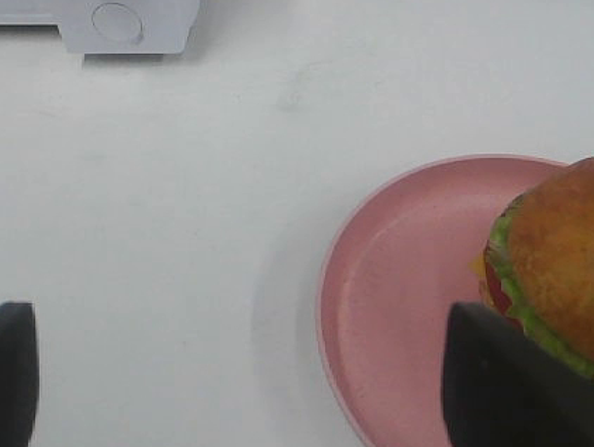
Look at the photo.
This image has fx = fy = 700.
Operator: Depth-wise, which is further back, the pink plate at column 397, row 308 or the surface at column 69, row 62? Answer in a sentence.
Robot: When the pink plate at column 397, row 308 and the surface at column 69, row 62 are compared by camera distance, the farther is the surface at column 69, row 62.
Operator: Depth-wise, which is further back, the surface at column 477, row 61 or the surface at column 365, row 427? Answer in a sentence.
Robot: When the surface at column 477, row 61 and the surface at column 365, row 427 are compared by camera distance, the farther is the surface at column 477, row 61.
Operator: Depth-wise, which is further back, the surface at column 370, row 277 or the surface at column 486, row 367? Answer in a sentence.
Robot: When the surface at column 370, row 277 and the surface at column 486, row 367 are compared by camera distance, the farther is the surface at column 370, row 277.
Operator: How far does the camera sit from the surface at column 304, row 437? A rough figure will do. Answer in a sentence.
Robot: Relative to the camera, the surface at column 304, row 437 sits at a depth of 14 in.
